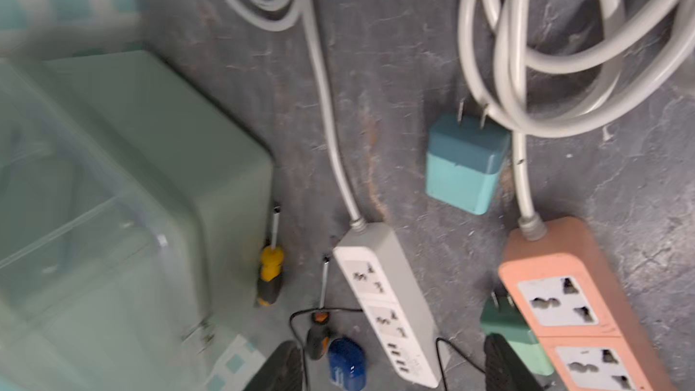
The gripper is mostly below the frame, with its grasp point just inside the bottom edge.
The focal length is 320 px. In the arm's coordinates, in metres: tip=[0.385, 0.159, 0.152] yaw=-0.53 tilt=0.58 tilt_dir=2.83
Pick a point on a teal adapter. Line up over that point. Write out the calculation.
Teal adapter: pixel (466, 150)
Spot straight below the gripper: (514, 164)
Error right in the image ≈ -0.023 m
Error up in the image ≈ 0.010 m
Image right, in the arm's axes = (cos(yaw), sin(yaw)) = (cos(-0.53), sin(-0.53)) = (0.863, -0.506)
Image up, in the arm's axes = (-sin(yaw), cos(yaw)) = (0.506, 0.863)
Move = error right · image right + error up · image up = -0.023 · (0.863, -0.506) + 0.010 · (0.506, 0.863) = (-0.015, 0.020) m
New position = tip + move = (0.385, 0.159) + (-0.015, 0.020) = (0.370, 0.179) m
Distance to move = √((-0.015)² + 0.020²) = 0.025 m
Lined up already (within 0.02 m)? 0.025 ≥ 0.02, so no
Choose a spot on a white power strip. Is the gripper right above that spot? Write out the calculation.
White power strip: pixel (369, 253)
Spot straight below the gripper: (514, 164)
Error right in the image ≈ -0.092 m
Error up in the image ≈ -0.098 m
Image right, in the arm's axes = (cos(yaw), sin(yaw)) = (cos(-0.53), sin(-0.53)) = (0.863, -0.506)
Image up, in the arm's axes = (-sin(yaw), cos(yaw)) = (0.506, 0.863)
Move = error right · image right + error up · image up = -0.092 · (0.863, -0.506) + (-0.098) · (0.506, 0.863) = (-0.129, -0.038) m
New position = tip + move = (0.385, 0.159) + (-0.129, -0.038) = (0.256, 0.121) m
Distance to move = √((-0.129)² + (-0.038)²) = 0.134 m
Lined up (within 0.02 m)? 0.134 ≥ 0.02, so no
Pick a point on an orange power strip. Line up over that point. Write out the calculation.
Orange power strip: pixel (557, 275)
Spot straight below the gripper: (514, 164)
Error right in the image ≈ 0.038 m
Error up in the image ≈ -0.045 m
Image right, in the arm's axes = (cos(yaw), sin(yaw)) = (cos(-0.53), sin(-0.53)) = (0.863, -0.506)
Image up, in the arm's axes = (-sin(yaw), cos(yaw)) = (0.506, 0.863)
Move = error right · image right + error up · image up = 0.038 · (0.863, -0.506) + (-0.045) · (0.506, 0.863) = (0.010, -0.058) m
New position = tip + move = (0.385, 0.159) + (0.010, -0.058) = (0.395, 0.101) m
Distance to move = √(0.010² + (-0.058)²) = 0.059 m
Lined up already (within 0.02 m)? 0.059 ≥ 0.02, so no
